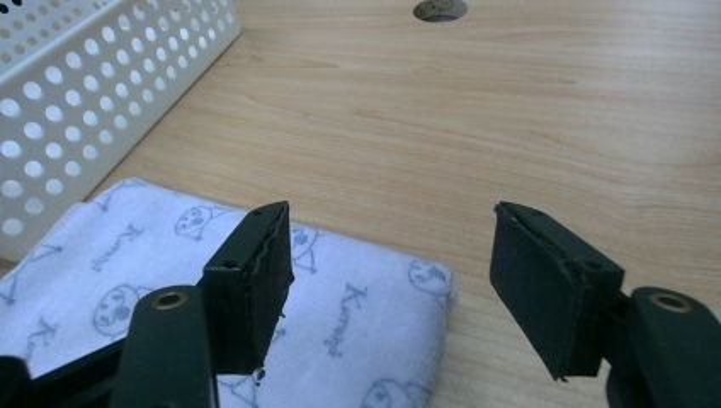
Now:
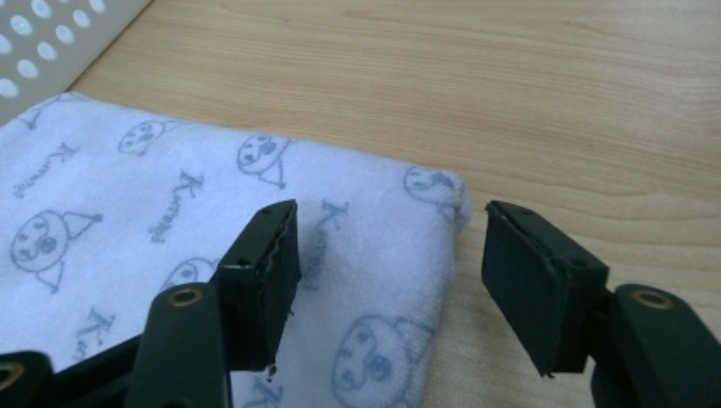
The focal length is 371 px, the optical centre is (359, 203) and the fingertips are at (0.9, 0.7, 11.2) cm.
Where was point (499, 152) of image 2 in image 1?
[480, 241]
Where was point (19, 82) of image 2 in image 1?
[82, 163]
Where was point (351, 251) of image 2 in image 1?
[370, 327]
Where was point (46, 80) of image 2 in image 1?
[102, 160]
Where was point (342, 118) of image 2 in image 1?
[354, 205]
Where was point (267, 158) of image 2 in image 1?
[301, 248]
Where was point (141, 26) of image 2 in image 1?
[180, 111]
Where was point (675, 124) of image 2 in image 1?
[614, 224]
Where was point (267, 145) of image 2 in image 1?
[300, 236]
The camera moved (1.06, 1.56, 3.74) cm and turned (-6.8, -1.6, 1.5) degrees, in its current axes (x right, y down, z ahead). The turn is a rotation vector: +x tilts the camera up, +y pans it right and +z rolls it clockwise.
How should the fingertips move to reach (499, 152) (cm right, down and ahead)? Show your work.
In image 1: (480, 241)
Lens distortion: small
Corrected for the turn = (480, 241) rotated by (6.8, 1.6, -1.5) degrees = (491, 194)
Disparity in y = 194 - 152 = 42 px
Pixels from centre = 194 - 203 = -9 px
Depth = (focal length · move down - pixels from centre · move ahead) / disparity = (371 · 1.56 - (-9) · 3.74) / 42 = (578.76 - (-33.66)) / 42 = 612.42 / 42 = 14.6 cm
Right of the camera = (x - centre x) · depth / focal length = (499 - 359) · 14.6 / 371 = 5.5 cm
Down from the camera = (y - centre y) · depth / focal length = (152 - 203) · 14.6 / 371 = -2.0 cm
From the fingertips = (right, down, depth) - fingertips = (5.5, -2.0, 14.6) - (0.9, 0.7, 11.2) = (4.6, -2.7, 3.4) cm
Is that point where the fingertips would close? no
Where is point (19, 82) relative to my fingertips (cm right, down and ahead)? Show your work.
In image 1: (82, 163)
Lens distortion: small
Corrected for the turn = (82, 163) rotated by (6.8, 1.6, -1.5) degrees = (91, 126)
Disparity in x = 91 - 19 = 72 px
Pixels from centre = 91 - 359 = -268 px
Depth = (focal length · move right - pixels from centre · move ahead) / disparity = (371 · 1.06 - (-268) · 3.74) / 72 = (393.26 - (-1002.32)) / 72 = 1395.58 / 72 = 19.4 cm
Right of the camera ≈ -18.0 cm
Down from the camera ≈ -6.4 cm
From the fingertips = (right, down, depth) - fingertips = (-18.0, -6.4, 19.4) - (0.9, 0.7, 11.2) = (-18.9, -7.1, 8.2) cm
Is that point where the fingertips would close? no
